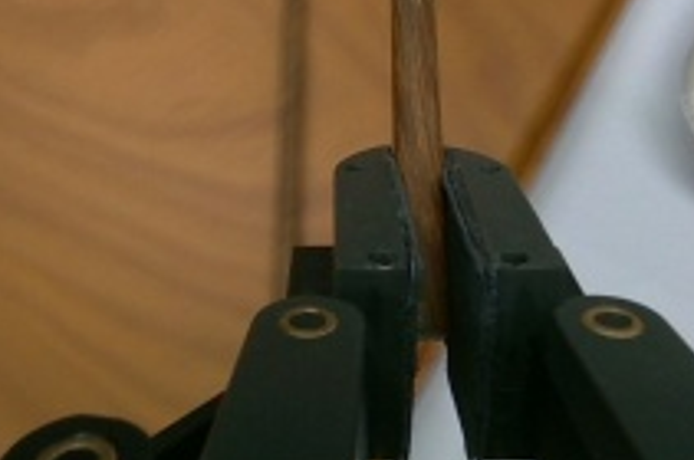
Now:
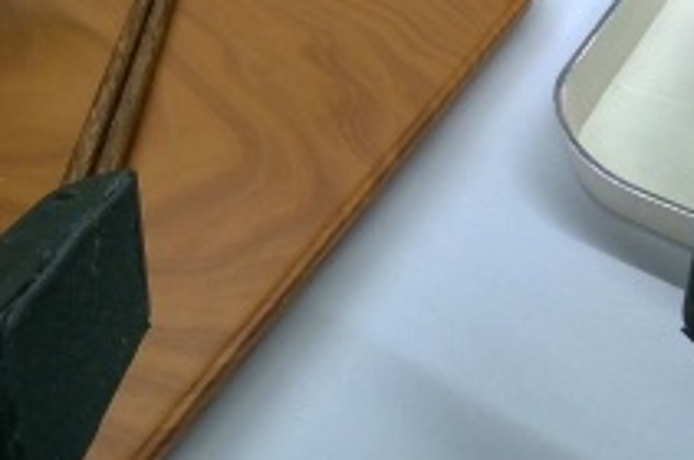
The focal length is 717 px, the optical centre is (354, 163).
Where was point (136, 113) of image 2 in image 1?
[292, 76]
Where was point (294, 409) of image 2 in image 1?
hidden
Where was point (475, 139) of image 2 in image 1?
[605, 97]
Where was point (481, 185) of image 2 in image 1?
[614, 146]
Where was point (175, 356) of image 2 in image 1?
hidden
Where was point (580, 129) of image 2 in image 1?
out of view
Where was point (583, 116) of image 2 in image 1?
out of view
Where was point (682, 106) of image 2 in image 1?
out of view
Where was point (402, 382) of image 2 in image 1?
hidden
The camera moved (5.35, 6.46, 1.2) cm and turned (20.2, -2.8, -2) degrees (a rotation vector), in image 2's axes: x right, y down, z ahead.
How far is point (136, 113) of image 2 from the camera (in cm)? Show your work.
Match in image 1: (292, 76)
Lens distortion: small
Corrected for the turn = (292, 76) rotated by (-20.2, 2.8, 2) degrees = (325, 331)
Shift in y = 331 − 113 = 218 px
Pixels from centre = 331 − 163 = 168 px
Depth = (focal length × move down − pixels from centre × move ahead) ÷ shift = (717 × 6.46 − 168 × 1.2) ÷ 218 = (4631.82 − 201.6) ÷ 218 = 4430.22 ÷ 218 = 20.3 cm
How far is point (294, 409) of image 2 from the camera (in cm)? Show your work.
Match in image 1: hidden, so can't triangulate
Depth by eye ≈ 14.7 cm
